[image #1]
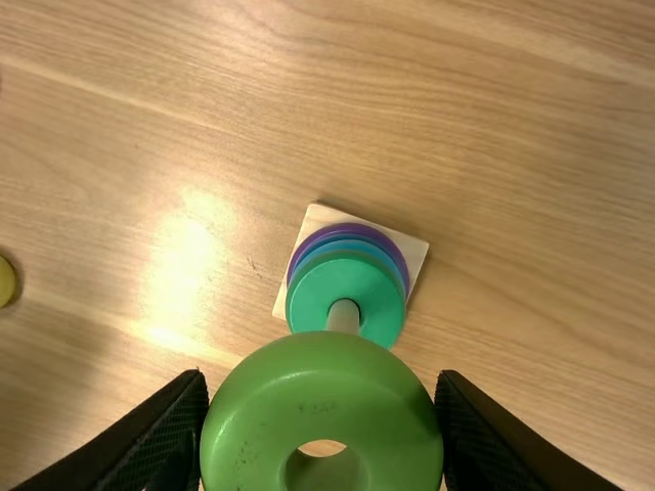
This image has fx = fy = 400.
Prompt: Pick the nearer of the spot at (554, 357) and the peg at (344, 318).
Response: peg at (344, 318)

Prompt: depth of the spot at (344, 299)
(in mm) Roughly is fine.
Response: 188

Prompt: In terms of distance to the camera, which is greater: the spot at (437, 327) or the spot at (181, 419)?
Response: spot at (437, 327)

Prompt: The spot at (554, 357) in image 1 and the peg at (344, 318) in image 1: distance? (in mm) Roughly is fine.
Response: 206

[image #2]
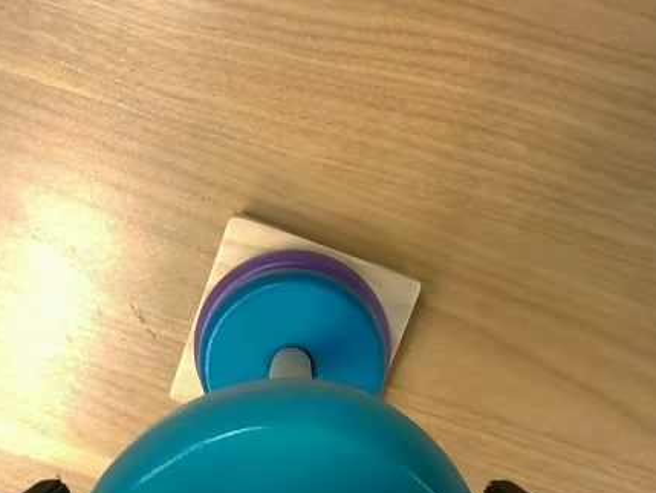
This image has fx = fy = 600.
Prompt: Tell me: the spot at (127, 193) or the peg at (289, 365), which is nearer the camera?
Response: peg at (289, 365)

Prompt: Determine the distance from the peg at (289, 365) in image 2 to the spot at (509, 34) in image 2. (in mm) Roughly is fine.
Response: 167

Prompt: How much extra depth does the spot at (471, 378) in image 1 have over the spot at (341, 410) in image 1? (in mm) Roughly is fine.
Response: 213

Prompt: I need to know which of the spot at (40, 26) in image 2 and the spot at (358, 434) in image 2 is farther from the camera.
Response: spot at (40, 26) in image 2

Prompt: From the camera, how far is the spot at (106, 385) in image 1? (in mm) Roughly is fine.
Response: 314

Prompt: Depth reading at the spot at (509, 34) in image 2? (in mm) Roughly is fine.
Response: 260

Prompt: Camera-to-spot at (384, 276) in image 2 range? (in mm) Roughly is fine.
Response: 245

